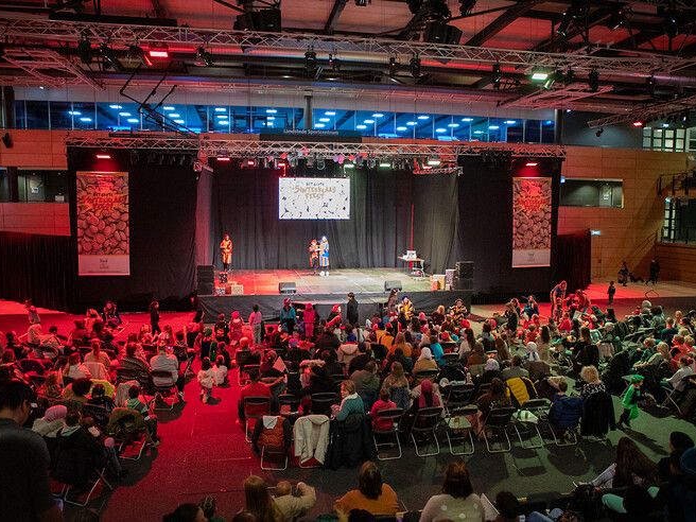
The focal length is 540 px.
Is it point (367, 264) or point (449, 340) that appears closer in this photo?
point (449, 340)

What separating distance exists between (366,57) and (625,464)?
14.5 metres

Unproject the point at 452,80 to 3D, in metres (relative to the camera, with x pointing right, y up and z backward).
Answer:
(3.83, 6.63, -19.73)

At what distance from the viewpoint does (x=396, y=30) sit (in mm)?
13877

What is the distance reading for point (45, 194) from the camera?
21757 millimetres

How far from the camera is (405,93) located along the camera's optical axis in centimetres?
2027

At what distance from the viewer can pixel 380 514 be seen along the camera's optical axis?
4.34m

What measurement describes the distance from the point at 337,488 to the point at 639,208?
78.9 ft

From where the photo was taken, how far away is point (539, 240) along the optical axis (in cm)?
1983

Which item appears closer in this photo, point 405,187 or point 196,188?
point 196,188

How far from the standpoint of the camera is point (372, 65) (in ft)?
55.3

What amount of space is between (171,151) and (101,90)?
4763mm

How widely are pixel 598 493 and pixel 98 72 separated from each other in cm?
1787

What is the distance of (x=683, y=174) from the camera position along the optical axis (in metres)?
24.8

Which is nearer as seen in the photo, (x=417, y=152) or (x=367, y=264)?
(x=417, y=152)

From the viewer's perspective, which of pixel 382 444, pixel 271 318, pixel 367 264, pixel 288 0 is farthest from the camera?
pixel 367 264

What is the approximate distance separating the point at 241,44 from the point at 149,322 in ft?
29.4

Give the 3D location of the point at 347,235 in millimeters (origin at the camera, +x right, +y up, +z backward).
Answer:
(-23, 1157, -23953)

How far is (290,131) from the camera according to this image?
1693 centimetres

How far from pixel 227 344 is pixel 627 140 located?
22.5 m

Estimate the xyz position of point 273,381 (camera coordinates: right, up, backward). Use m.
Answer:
(-1.14, -1.83, -8.17)

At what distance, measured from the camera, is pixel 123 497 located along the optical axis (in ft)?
19.8

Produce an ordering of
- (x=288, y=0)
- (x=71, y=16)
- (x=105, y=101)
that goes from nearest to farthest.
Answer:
1. (x=71, y=16)
2. (x=288, y=0)
3. (x=105, y=101)
